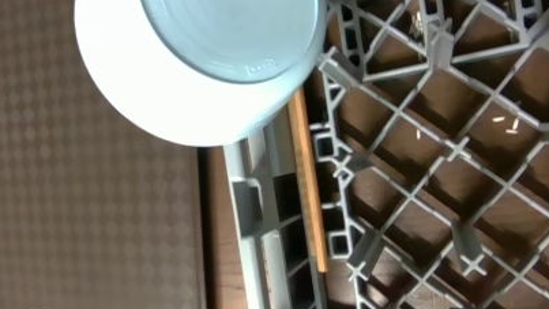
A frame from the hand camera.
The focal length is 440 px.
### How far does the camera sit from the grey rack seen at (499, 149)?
It's 281 mm away.

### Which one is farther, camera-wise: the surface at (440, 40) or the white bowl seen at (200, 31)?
The surface at (440, 40) is the more distant one.

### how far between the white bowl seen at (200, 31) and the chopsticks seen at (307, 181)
Just about 142 mm.

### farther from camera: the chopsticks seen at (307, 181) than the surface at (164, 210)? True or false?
false

